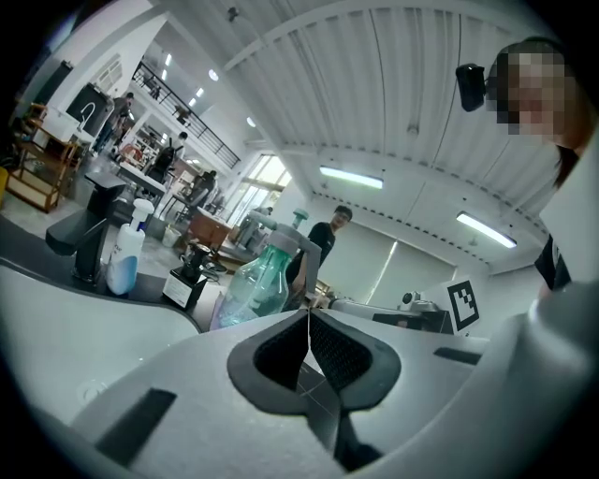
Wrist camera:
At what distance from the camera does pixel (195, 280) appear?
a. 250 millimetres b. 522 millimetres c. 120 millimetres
a
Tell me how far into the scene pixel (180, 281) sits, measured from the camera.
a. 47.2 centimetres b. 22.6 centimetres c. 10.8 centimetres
b
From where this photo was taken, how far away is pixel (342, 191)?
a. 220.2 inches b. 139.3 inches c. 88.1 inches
b
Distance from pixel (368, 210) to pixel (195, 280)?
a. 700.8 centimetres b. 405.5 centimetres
b
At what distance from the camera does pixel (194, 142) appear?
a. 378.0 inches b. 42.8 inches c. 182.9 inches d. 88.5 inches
c
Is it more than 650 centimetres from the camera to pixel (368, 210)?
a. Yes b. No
b
